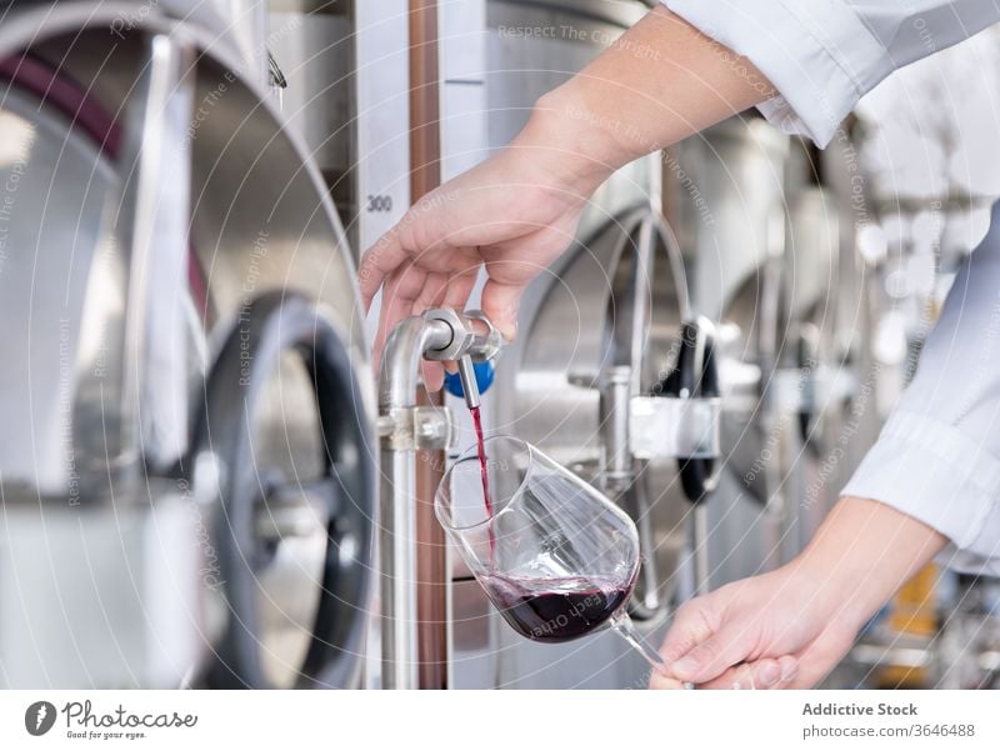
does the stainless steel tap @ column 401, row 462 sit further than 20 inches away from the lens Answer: Yep
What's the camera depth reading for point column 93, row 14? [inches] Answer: 36.2 inches
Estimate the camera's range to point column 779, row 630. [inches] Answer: 43.4 inches
